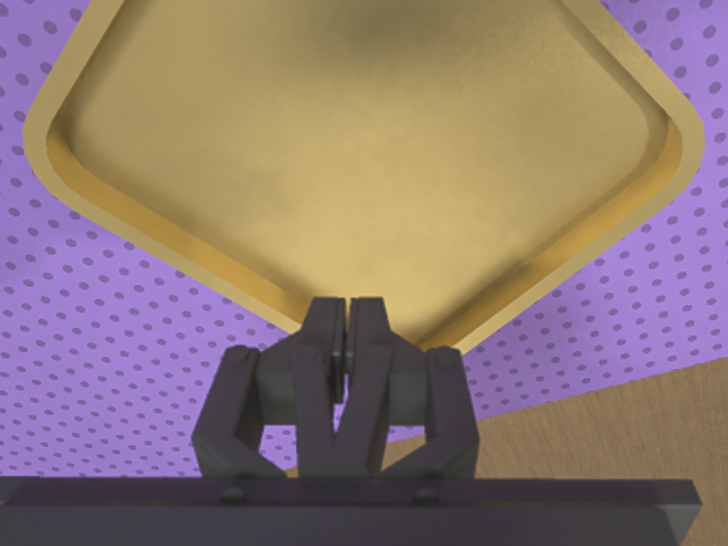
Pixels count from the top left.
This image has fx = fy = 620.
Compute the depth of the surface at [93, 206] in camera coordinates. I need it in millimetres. approx. 232 mm
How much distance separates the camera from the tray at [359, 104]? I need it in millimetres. approx. 217 mm
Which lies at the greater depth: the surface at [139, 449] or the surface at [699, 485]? the surface at [699, 485]
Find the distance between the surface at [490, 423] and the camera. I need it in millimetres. approx. 1783 mm
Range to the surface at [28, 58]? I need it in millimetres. approx. 214 mm
